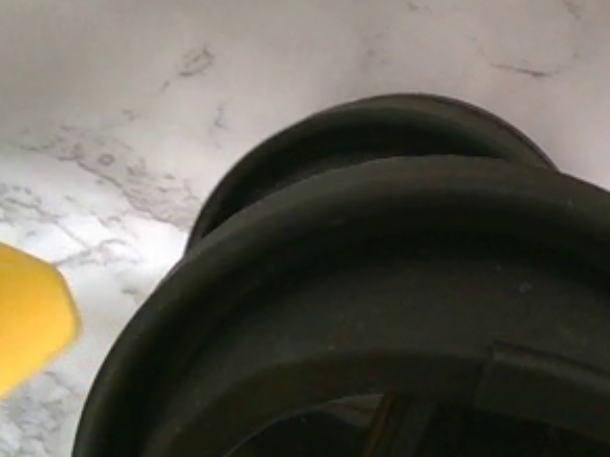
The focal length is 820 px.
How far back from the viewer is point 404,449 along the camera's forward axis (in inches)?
3.08

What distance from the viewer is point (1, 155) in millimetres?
296

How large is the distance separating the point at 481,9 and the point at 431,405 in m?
0.194

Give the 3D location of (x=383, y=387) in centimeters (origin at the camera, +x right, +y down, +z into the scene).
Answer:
(0.7, 1.4, 7.3)

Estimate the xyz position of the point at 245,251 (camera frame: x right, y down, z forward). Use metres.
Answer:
(-0.006, 0.002, 0.087)

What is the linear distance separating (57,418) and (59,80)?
0.374ft

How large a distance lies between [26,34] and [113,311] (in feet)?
0.320

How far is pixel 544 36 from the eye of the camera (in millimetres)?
240

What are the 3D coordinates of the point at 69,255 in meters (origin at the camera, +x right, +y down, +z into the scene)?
(-0.077, 0.009, 0.290)

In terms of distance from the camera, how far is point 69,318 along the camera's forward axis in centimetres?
16.6

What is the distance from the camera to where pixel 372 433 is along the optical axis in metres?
0.079

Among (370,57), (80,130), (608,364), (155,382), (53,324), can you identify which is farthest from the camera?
(80,130)

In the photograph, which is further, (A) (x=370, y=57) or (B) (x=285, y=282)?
(A) (x=370, y=57)

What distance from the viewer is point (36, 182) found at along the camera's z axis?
11.52 inches

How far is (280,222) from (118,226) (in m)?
0.207

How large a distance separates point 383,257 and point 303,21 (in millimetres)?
190

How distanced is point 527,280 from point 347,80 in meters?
0.186

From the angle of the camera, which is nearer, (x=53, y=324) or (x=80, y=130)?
(x=53, y=324)

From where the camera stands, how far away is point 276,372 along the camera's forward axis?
0.248ft

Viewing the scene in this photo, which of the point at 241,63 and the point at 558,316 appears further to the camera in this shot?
the point at 241,63

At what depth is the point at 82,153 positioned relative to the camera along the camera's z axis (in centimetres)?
28.7

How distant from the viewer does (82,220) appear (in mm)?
288

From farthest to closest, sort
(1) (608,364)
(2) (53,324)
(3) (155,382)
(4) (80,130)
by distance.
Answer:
(4) (80,130) → (2) (53,324) → (3) (155,382) → (1) (608,364)
